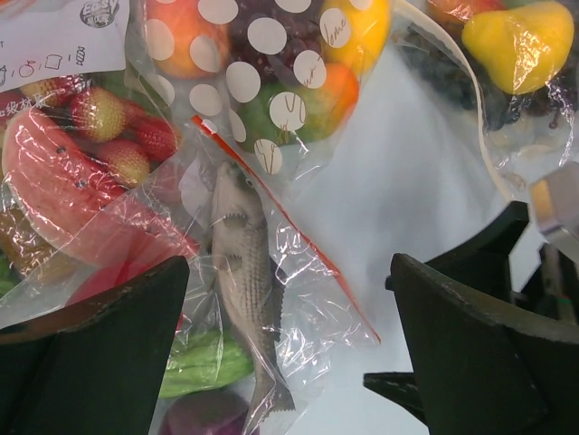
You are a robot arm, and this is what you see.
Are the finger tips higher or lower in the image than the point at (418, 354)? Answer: Higher.
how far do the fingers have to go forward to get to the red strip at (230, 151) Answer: 0.175 meters.
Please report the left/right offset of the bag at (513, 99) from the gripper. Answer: Right: 0.221 meters.
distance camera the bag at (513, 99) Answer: 0.347 meters.
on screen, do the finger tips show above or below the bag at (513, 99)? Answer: Below.
